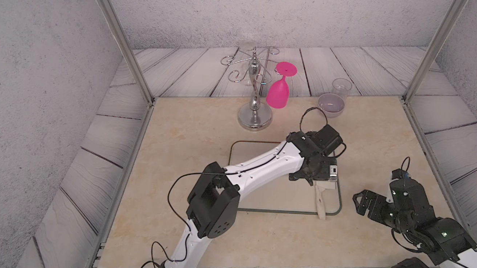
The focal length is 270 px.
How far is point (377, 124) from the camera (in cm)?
114.4
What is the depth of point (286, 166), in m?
0.589
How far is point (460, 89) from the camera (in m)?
0.953
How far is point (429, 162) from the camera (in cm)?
104.3
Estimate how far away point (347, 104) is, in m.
1.224
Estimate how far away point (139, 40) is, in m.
1.055
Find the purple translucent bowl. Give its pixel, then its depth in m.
(330, 105), 1.167 m
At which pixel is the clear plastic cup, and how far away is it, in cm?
(342, 86), 121.7 cm
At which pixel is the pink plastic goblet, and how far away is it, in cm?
(277, 96), 103.5 cm
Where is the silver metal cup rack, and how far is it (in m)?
(256, 115), 1.152 m
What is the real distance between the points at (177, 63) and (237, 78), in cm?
37.1
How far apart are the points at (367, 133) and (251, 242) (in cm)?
62.6
